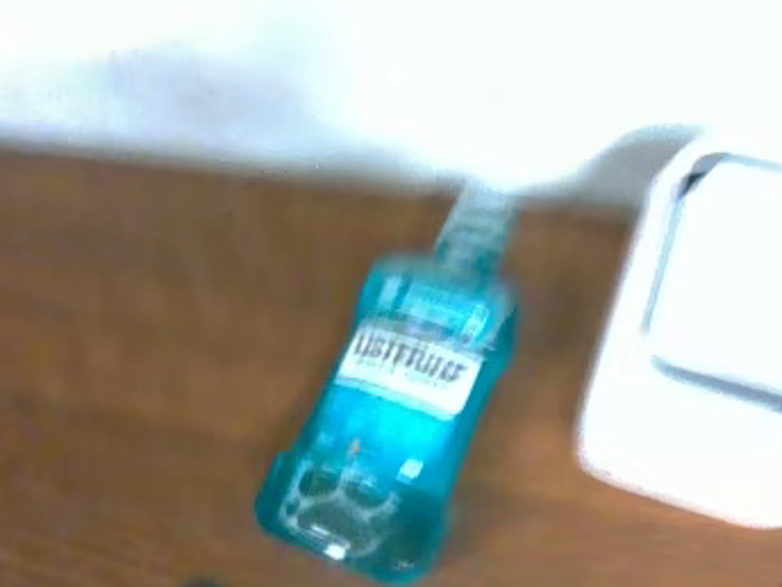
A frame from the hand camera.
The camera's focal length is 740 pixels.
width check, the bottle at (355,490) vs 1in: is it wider yes
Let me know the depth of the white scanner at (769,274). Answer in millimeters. Roughly 268mm.
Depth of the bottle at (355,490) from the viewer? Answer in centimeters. Approximately 29.6cm.
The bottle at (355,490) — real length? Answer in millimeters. I'd guess 182mm.
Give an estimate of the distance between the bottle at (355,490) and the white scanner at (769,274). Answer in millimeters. approx 179mm
